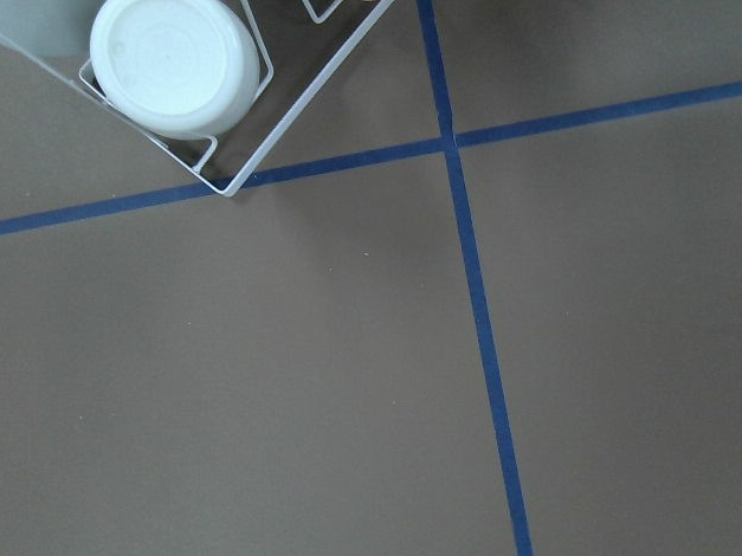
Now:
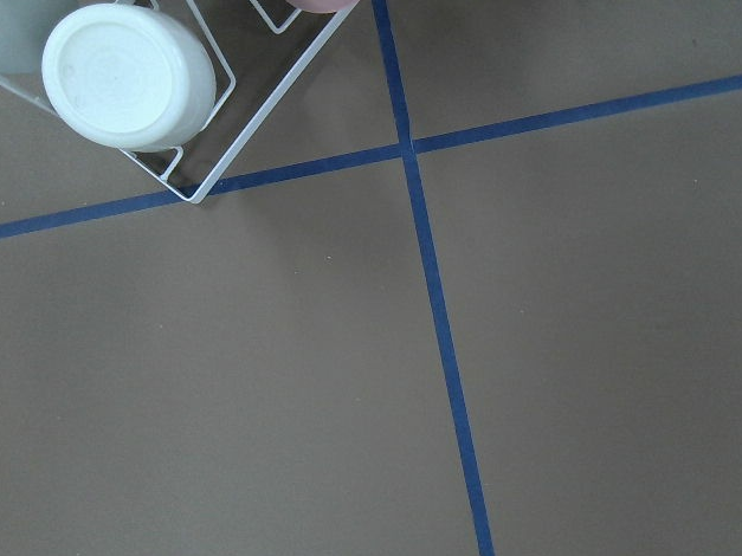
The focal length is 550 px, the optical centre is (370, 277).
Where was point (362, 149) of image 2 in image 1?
[402, 143]
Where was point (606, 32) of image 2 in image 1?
[657, 25]
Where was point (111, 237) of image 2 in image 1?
[141, 230]
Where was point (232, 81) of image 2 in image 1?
[270, 70]
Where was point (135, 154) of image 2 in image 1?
[168, 144]
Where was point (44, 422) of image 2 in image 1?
[68, 421]
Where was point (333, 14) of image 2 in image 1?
[376, 2]
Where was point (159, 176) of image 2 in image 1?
[191, 168]
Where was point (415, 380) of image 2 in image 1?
[455, 383]
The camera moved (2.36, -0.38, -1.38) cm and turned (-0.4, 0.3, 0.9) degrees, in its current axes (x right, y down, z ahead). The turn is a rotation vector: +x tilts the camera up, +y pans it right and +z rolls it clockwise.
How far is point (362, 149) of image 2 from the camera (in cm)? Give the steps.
Same point in image 1: (402, 143)
Lens distortion: small
Corrected for the turn = (402, 143) rotated by (0.4, -0.3, -0.9) degrees = (397, 138)
Shift in x = 397 − 362 = 35 px
Pixels from centre = 397 − 370 = 27 px
Depth = (focal length × move right − pixels from centre × move ahead) ÷ shift = (550 × 2.36 − 27 × (-1.38)) ÷ 35 = (1298 − (-37.26)) ÷ 35 = 1335.26 ÷ 35 = 38.2 cm
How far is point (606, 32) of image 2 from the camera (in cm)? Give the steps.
Same point in image 1: (657, 25)
Lens distortion: small
Corrected for the turn = (657, 25) rotated by (0.4, -0.3, -0.9) degrees = (650, 17)
Shift in x = 650 − 606 = 44 px
Pixels from centre = 650 − 370 = 280 px
Depth = (focal length × move right − pixels from centre × move ahead) ÷ shift = (550 × 2.36 − 280 × (-1.38)) ÷ 44 = (1298 − (-386.4)) ÷ 44 = 1684.4 ÷ 44 = 38.3 cm
